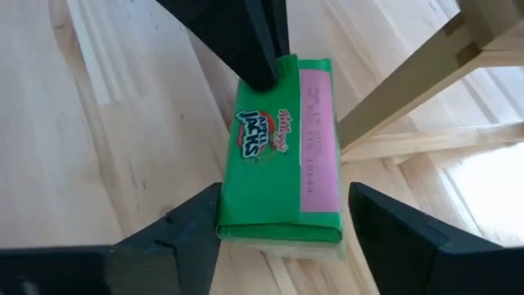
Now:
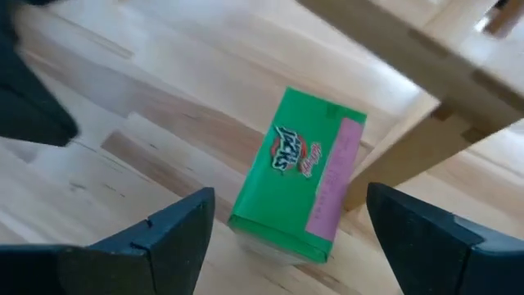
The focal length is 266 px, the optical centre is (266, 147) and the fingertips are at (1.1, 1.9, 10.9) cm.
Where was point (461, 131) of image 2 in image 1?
[457, 50]
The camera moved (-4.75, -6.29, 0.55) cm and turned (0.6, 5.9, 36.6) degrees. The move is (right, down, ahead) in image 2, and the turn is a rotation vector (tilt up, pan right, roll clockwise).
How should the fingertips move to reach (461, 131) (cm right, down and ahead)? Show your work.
Match in image 1: (457, 50)
Lens distortion: small
With the camera's turn undone = (457, 50) rotated by (-0.6, -5.9, -36.6) degrees = (332, -24)
Disparity in y = -24 - 131 = -155 px
Pixels from centre = -24 - 147 = -171 px
Depth = (focal length × move down - pixels from centre × move ahead) / disparity = (266 × (-6.29) - (-171) × 0.55) / (-155) = (-1673.14 - (-94.05)) / (-155) = -1579.09 / (-155) = 10.2 cm
Right of the camera = (x - centre x) × depth / focal length = (461 - 266) × 10.2 / 266 = 7.5 cm
Down from the camera = (y - centre y) × depth / focal length = (131 - 147) × 10.2 / 266 = -0.6 cm
Offset = (right, down, depth) - fingertips = (7.5, -0.6, 10.2) - (1.1, 1.9, 10.9) = (6.4, -2.5, -0.7) cm
Is that point where the fingertips would close? no
